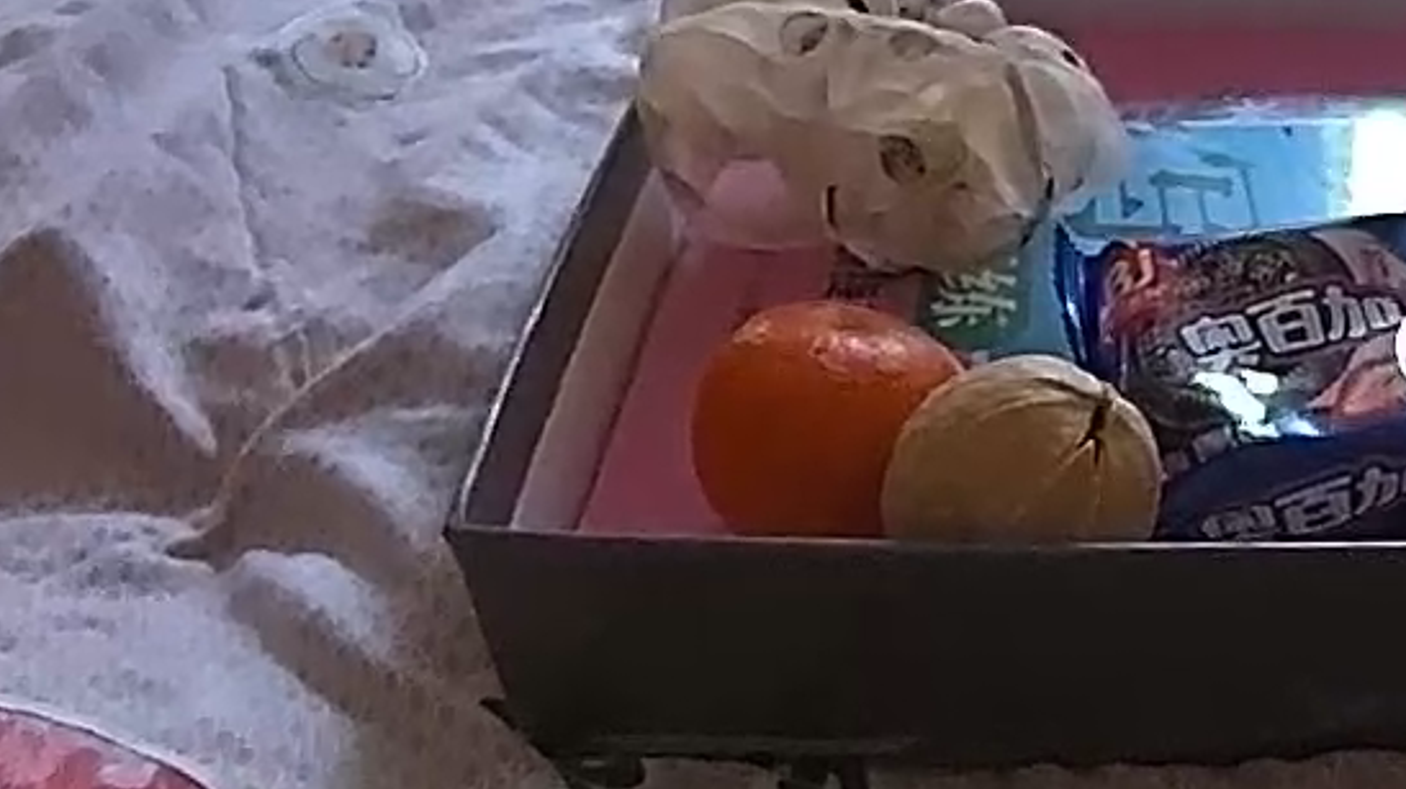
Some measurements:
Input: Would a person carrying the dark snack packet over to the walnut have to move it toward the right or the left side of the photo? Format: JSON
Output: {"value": "left"}
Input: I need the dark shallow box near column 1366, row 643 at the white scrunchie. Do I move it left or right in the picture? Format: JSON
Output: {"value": "left"}
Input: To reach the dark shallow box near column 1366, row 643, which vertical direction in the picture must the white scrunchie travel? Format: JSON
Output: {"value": "down"}
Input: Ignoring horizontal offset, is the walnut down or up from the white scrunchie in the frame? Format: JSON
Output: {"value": "down"}
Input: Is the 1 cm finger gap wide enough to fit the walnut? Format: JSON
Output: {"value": false}
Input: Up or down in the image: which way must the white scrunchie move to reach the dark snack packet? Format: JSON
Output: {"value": "down"}
